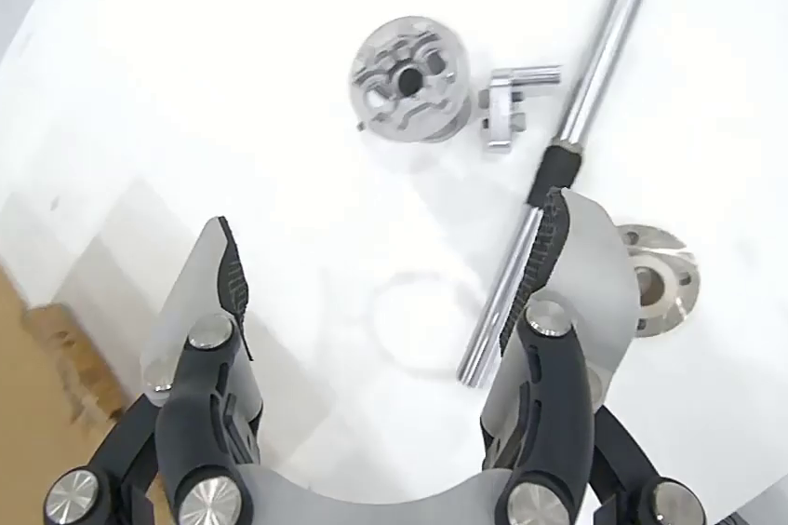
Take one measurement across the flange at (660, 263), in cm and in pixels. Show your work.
Real size: about 5.0 cm
Edges: (653, 226), (672, 327)
Size in the image = sqrt((672 - 653)^2 + (327 - 226)^2) = 103 px
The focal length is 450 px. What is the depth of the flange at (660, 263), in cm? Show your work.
Distance from the camera = focal length * real size / size in the image = 450 * 5.0 / 103 = 21.8 cm
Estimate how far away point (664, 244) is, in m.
0.214
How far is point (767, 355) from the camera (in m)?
0.200
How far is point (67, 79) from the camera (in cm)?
35.7
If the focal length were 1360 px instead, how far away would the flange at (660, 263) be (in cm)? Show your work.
Distance from the camera = focal length * real size / size in the image = 1360 * 5.0 / 103 = 66.0 cm
